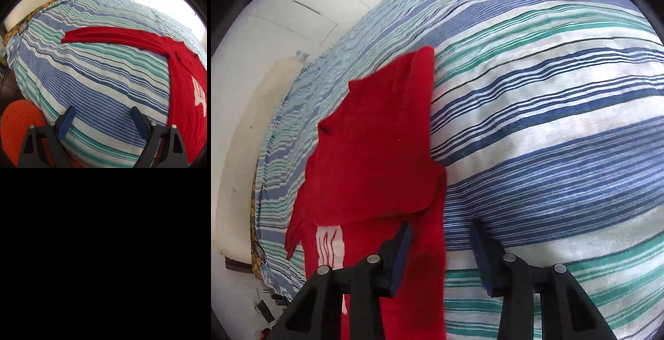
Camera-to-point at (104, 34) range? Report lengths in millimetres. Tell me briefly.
About 192 mm.

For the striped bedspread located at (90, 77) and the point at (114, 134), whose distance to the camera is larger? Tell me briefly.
The farther one is the striped bedspread located at (90, 77).

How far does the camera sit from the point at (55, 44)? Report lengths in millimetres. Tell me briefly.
202 mm or so.

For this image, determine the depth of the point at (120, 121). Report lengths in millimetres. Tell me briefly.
Maybe 105 mm.

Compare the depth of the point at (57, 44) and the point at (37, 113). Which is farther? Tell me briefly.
The point at (57, 44) sits farther back.

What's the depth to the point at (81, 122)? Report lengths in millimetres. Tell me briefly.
Looks like 104 mm.

